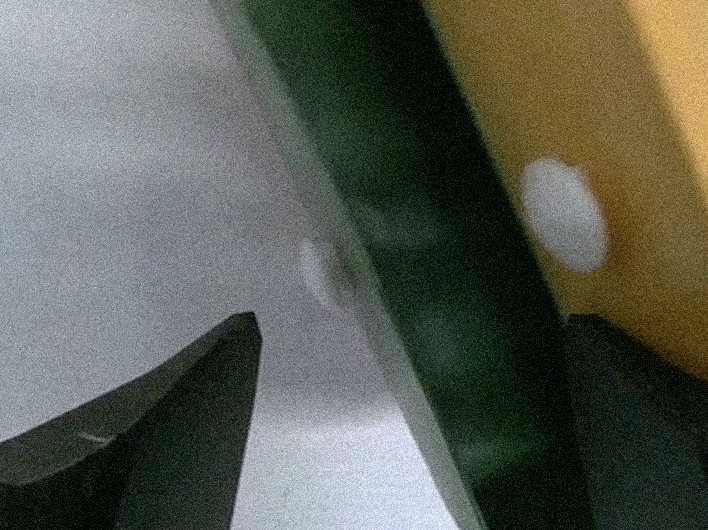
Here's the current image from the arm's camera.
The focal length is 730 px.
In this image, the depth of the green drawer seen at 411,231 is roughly 25.0 centimetres.
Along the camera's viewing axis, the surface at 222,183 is 29.6 centimetres out.
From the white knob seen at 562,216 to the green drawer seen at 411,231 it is 12.6 centimetres.
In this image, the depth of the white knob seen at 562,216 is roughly 12.4 centimetres.
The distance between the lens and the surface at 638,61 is 9.2 centimetres.
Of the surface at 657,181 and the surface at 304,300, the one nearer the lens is the surface at 657,181.
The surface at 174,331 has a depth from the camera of 29.7 centimetres.
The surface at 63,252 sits 28.9 centimetres from the camera.
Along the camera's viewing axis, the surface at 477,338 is 25.4 centimetres out.
